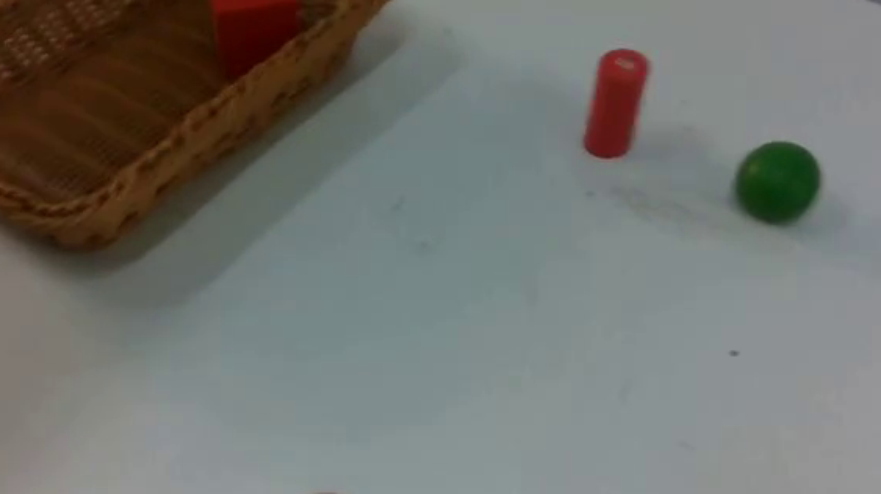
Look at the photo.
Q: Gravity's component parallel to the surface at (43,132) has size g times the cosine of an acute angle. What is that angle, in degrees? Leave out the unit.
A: 90
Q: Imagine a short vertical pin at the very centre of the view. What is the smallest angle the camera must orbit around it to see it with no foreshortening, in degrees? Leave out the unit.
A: 46
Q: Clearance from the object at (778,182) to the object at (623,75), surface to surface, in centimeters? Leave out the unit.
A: 6.3
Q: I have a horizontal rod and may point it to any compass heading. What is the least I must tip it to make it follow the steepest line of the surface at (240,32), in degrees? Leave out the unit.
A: 87
